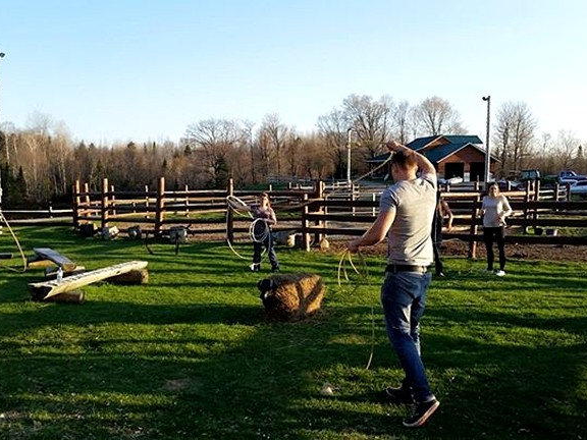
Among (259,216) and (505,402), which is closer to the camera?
(505,402)

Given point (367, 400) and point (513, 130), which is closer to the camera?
point (367, 400)

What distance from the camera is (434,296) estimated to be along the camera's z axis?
8.09 m

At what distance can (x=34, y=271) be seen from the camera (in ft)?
35.5

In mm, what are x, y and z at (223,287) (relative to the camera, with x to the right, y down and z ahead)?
(-1105, 1075, 9055)

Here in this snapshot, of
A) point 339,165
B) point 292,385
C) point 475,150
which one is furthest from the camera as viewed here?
point 339,165

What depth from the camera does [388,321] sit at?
3.99 meters

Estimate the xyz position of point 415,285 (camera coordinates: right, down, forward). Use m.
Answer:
(0.85, 0.46, 3.94)

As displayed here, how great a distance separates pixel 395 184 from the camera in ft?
13.1

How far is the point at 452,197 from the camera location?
1583 cm

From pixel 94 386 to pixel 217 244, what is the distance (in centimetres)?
1026

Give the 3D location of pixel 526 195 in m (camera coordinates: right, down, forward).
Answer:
(7.55, -0.81, 18.32)

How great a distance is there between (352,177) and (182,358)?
208ft

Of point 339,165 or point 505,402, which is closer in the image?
point 505,402

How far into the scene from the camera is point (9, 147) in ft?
198

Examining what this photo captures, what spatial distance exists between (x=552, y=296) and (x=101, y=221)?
14570 millimetres

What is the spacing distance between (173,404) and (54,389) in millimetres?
1097

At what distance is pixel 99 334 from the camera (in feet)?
20.7

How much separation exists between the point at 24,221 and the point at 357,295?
16.8 metres

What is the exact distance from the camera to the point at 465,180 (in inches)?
2134

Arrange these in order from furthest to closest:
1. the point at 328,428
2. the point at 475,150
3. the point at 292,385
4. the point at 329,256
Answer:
1. the point at 475,150
2. the point at 329,256
3. the point at 292,385
4. the point at 328,428

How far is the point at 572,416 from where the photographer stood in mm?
4097

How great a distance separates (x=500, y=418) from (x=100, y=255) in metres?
11.4
